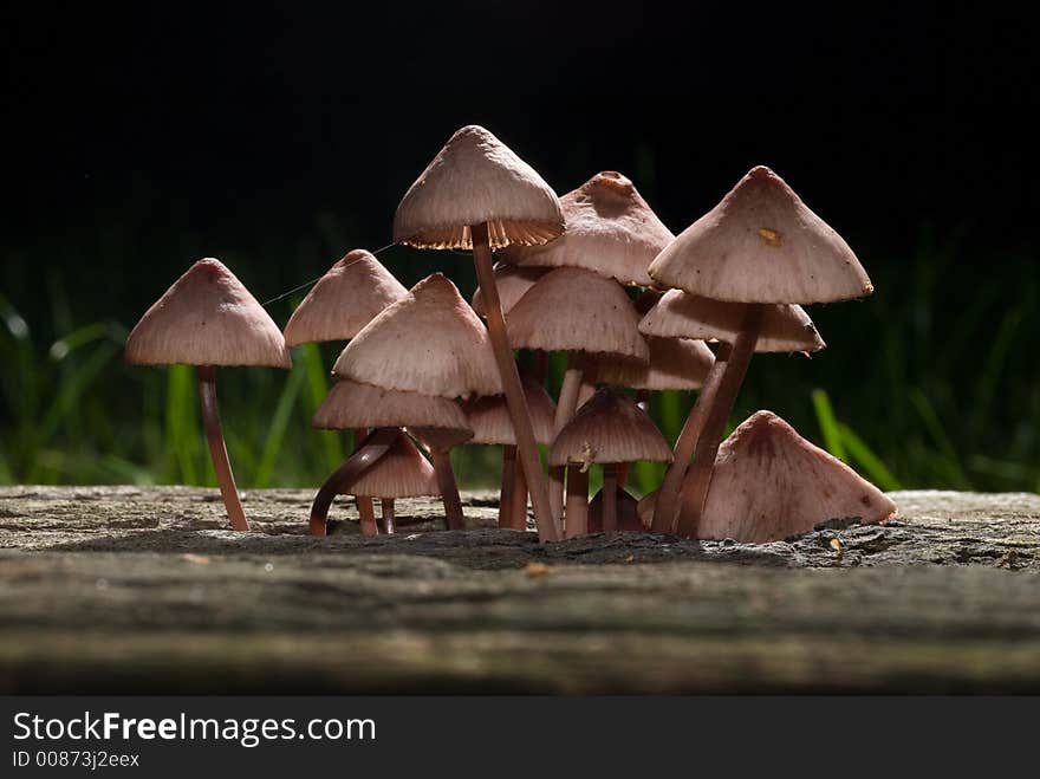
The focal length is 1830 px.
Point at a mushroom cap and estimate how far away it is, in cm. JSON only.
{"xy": [761, 251], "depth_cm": 32.0}
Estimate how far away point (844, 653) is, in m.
0.234
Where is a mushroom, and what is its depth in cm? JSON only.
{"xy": [482, 225], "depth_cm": 34.5}
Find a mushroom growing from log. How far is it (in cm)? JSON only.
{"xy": [210, 343], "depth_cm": 35.0}
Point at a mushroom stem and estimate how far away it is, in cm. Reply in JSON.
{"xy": [512, 385], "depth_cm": 33.8}
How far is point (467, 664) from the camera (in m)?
0.229
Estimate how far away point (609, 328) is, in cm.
34.5
